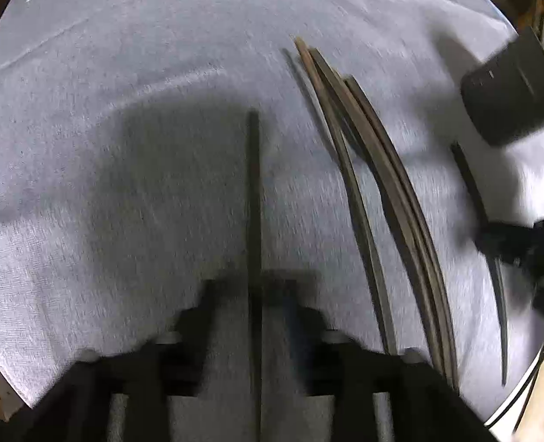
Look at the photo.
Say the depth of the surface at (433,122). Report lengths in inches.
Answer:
Roughly 5.3 inches.
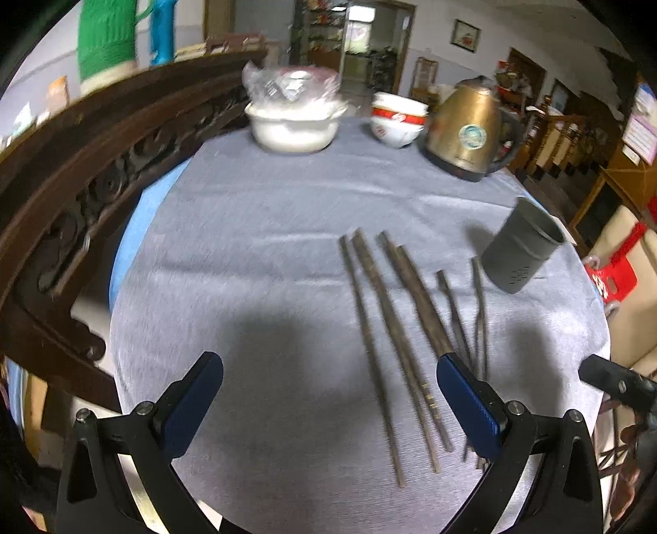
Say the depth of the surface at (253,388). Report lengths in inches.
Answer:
Roughly 7.7 inches.
